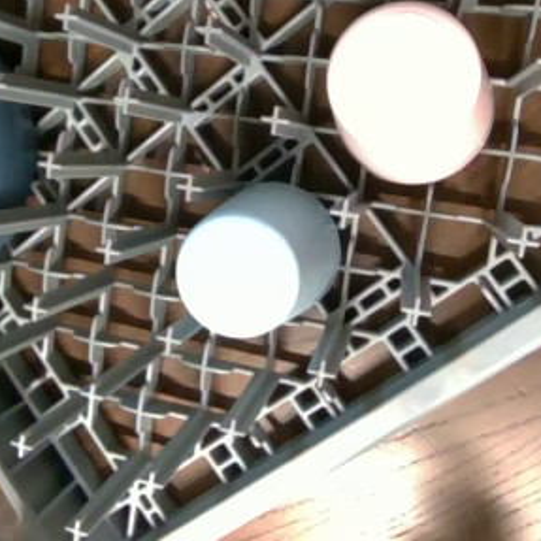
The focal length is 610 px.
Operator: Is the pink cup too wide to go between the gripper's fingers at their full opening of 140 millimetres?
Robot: No.
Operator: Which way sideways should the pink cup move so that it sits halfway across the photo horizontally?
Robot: Left.
